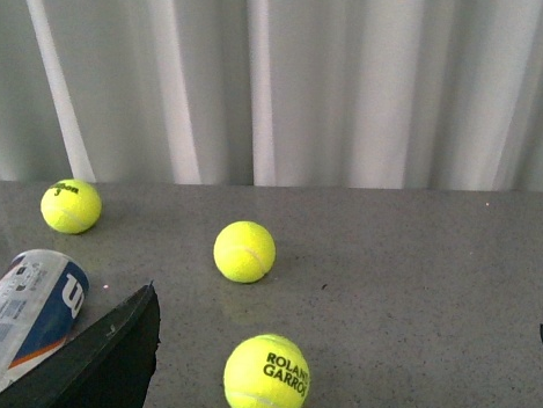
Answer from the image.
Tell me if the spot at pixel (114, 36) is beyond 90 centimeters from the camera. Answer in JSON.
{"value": false}
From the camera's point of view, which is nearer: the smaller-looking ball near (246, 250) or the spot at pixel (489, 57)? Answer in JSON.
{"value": "smaller-looking ball near (246, 250)"}
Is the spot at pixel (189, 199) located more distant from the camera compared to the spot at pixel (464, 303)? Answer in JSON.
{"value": true}
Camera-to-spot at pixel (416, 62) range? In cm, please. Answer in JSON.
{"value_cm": 60.7}
